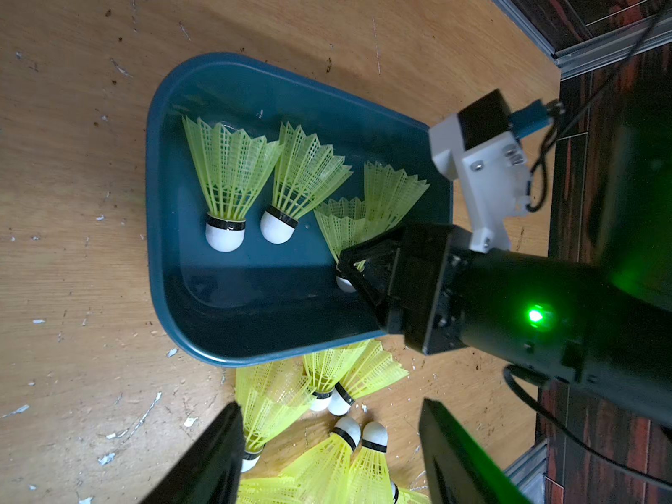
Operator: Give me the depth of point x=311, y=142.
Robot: Estimated at 196mm.
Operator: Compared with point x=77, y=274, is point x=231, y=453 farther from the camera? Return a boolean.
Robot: False
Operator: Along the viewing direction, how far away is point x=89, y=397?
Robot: Somewhere near 172mm.
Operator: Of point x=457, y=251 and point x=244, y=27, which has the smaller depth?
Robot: Point x=457, y=251.
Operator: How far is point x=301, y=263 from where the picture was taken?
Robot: Around 255mm.
